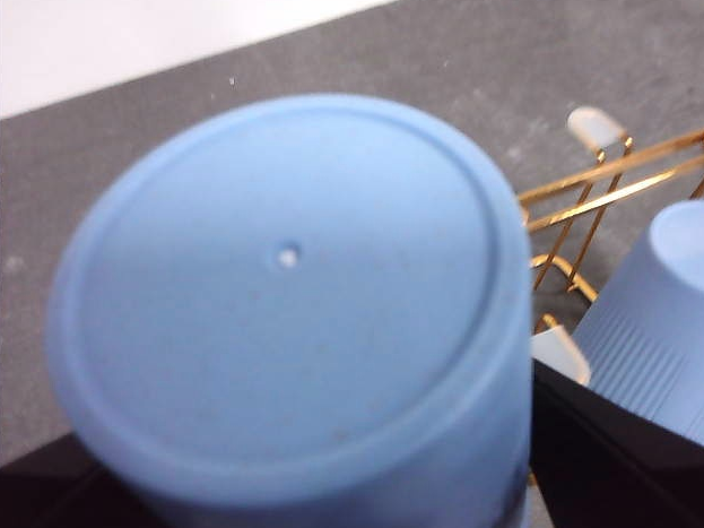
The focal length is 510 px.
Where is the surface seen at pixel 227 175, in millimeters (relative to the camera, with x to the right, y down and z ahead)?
(-18, -13, 77)

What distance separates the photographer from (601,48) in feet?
1.76

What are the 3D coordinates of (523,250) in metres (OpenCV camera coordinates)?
(0.022, -0.002, 0.065)

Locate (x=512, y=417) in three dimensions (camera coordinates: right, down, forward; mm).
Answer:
(22, 21, 69)

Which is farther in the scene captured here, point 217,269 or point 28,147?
point 28,147

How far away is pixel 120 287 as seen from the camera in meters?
0.07

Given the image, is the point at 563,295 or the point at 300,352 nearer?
the point at 300,352

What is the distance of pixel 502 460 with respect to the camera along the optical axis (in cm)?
7.0

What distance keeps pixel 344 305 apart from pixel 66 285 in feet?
0.12

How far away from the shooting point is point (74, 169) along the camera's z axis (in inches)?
19.23

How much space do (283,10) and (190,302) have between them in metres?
0.58

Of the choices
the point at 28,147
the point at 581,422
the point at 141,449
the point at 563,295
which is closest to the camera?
the point at 141,449

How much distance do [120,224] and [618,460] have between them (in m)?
0.07

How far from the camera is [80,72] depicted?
20.77 inches

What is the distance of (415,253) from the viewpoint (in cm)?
6.6

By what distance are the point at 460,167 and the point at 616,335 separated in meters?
0.20

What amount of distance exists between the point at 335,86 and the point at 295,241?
19.59 inches

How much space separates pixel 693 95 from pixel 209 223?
55.6 cm

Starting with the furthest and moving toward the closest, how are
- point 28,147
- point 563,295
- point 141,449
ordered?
1. point 28,147
2. point 563,295
3. point 141,449

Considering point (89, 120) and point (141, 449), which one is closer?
point (141, 449)

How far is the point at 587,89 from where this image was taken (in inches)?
19.61

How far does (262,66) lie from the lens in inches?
22.24

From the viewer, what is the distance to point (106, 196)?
7.7cm
